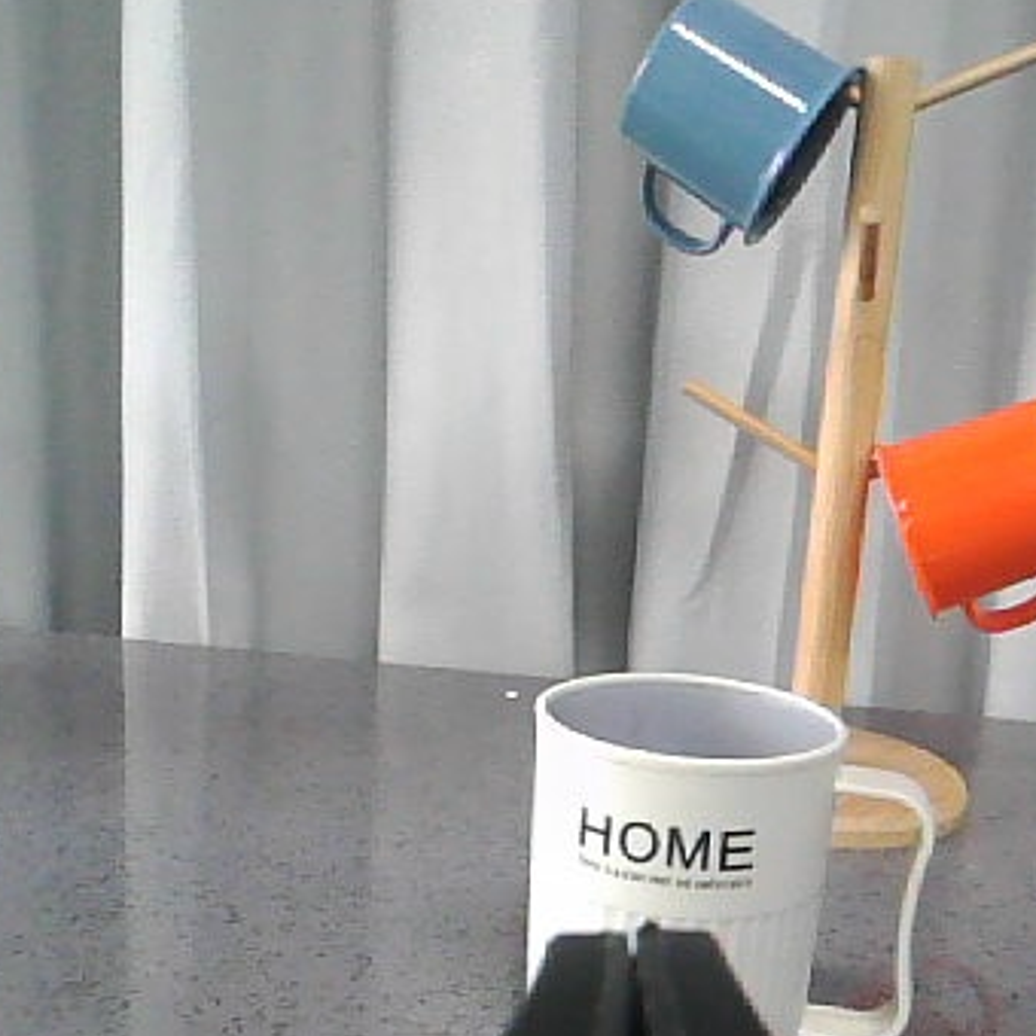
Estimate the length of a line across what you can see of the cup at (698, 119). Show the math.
Real span: about 7.2 cm
Opposite edges: (633, 82), (802, 179)
Span in pixels = sqrt((802 - 633)^2 + (179 - 82)^2) = 195 px
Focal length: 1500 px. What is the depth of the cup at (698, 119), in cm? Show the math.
Distance from the camera = focal length * real span / span in pixels = 1500 * 7.2 / 195 = 55.4 cm
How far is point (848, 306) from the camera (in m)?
0.573
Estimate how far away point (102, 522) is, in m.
0.823
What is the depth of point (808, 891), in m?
0.388
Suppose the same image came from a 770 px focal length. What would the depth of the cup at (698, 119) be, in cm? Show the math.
Distance from the camera = focal length * real span / span in pixels = 770 * 7.2 / 195 = 28.4 cm
